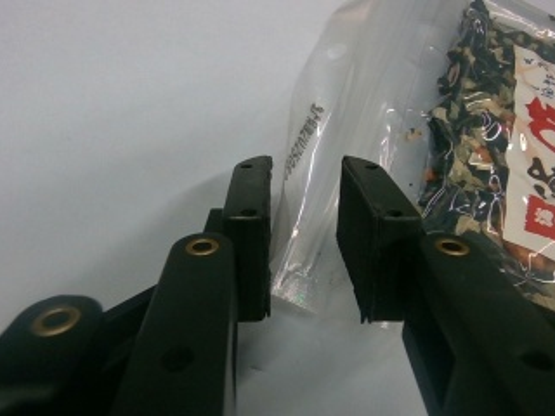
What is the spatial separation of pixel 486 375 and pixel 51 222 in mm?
98

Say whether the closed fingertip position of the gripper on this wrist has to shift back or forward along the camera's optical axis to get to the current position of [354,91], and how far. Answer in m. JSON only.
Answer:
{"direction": "forward", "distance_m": 0.022}

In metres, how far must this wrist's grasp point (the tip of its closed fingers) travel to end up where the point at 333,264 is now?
0.023

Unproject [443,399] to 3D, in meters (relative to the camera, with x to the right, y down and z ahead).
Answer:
(0.027, 0.031, 0.060)

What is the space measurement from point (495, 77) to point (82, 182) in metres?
0.149

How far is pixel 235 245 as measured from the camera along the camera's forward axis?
78 millimetres

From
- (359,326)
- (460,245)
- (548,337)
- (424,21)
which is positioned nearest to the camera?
(548,337)

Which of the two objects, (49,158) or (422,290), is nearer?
(422,290)

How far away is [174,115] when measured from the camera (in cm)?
11.9

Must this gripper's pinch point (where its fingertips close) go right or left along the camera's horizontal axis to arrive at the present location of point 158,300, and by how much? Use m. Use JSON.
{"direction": "left", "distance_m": 0.025}

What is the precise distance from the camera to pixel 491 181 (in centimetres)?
11.8

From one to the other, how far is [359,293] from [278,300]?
2.4 centimetres

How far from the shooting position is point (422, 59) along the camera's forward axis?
5.46 inches

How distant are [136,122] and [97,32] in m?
0.040

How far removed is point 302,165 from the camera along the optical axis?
0.111 m

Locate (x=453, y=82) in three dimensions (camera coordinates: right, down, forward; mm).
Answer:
(64, -46, 136)

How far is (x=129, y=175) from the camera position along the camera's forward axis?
10.6cm

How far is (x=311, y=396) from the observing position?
91 millimetres

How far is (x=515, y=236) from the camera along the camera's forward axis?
0.360 ft

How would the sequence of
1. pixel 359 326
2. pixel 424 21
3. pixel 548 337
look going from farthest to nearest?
pixel 424 21 → pixel 359 326 → pixel 548 337

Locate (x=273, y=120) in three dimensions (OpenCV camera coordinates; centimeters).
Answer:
(-0.1, -2.9, 12.6)

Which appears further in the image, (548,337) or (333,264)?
(333,264)

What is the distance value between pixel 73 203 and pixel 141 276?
0.027 meters

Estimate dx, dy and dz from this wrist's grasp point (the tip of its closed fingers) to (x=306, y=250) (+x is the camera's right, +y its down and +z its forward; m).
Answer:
(0.002, 0.016, -0.003)

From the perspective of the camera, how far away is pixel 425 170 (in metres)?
0.115

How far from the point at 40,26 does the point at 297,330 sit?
0.125 m

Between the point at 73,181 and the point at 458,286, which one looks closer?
the point at 458,286
